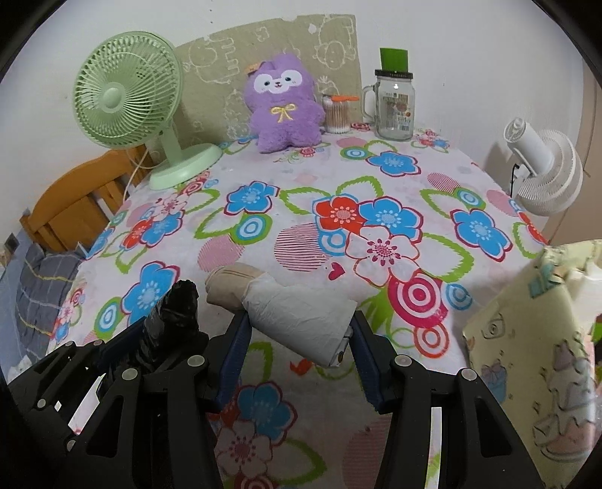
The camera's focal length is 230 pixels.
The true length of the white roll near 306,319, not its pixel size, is 5.6cm.
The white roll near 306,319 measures 3.1cm across.
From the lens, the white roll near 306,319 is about 10.5cm away.
